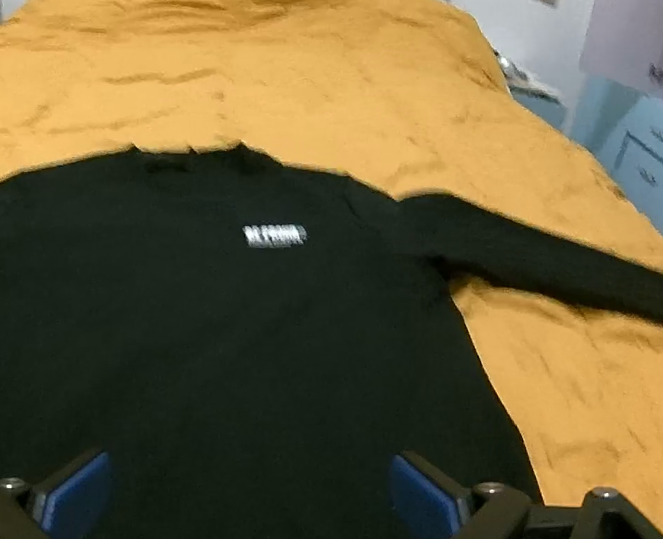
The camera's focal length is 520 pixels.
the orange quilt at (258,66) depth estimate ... 1244 mm
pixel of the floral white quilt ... No floral white quilt visible
